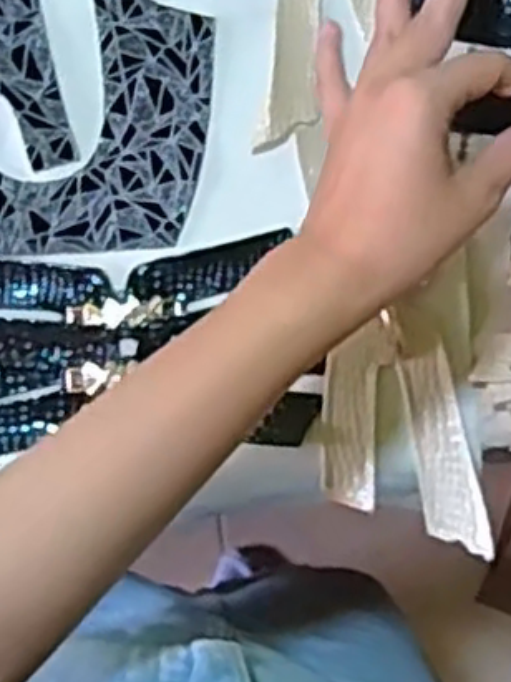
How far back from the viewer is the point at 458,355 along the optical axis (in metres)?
0.530

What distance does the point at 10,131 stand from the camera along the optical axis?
539 millimetres

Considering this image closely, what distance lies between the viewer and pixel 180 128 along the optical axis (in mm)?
544

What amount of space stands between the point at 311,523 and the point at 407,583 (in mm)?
122

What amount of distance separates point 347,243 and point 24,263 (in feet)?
0.724

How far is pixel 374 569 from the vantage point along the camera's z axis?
1.203 meters

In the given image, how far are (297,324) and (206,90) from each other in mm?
220

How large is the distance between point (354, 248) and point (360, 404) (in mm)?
162

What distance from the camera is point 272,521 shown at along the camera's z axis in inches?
47.83

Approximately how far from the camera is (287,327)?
1.227ft

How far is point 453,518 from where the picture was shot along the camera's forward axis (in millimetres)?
523

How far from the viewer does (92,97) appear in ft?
1.780

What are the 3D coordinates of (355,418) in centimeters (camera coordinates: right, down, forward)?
(5.0, 3.7, 52.8)

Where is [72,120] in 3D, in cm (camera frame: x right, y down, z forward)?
(-10.1, -12.0, 54.1)

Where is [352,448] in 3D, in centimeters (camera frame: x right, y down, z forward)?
(4.8, 5.1, 52.7)

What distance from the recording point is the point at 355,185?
385 mm

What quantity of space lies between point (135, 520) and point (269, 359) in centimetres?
7.2

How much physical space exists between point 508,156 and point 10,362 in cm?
27.8
